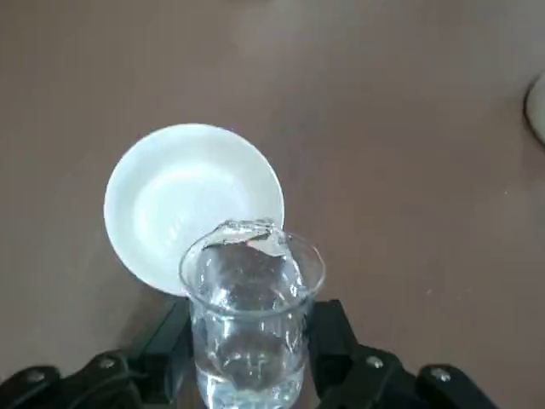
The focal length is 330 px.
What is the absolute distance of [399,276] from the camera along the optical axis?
1.011 feet

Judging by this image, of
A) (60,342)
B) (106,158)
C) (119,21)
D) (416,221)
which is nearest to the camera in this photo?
(60,342)

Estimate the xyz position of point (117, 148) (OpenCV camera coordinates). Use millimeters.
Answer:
(-124, -47, 259)

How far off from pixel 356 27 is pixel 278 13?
9.1 centimetres

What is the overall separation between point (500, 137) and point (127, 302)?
438 mm

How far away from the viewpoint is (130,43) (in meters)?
0.28

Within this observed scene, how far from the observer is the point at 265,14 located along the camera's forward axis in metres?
0.33

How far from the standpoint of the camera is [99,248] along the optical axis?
0.783ft

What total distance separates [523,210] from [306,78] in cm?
29.2

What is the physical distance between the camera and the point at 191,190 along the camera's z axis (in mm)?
249

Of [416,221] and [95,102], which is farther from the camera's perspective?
[416,221]

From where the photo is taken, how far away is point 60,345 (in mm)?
218

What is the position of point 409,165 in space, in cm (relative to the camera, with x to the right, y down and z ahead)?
(14.0, -4.4, 34.2)

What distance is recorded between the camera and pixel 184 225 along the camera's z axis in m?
0.24

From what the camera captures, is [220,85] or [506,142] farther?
[506,142]

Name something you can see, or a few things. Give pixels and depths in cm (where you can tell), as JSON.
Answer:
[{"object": "measuring cup", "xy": [249, 310]}, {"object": "white bowl", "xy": [188, 200], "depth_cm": 24.8}]

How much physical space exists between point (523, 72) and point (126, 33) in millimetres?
488

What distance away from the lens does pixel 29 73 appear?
0.25 meters
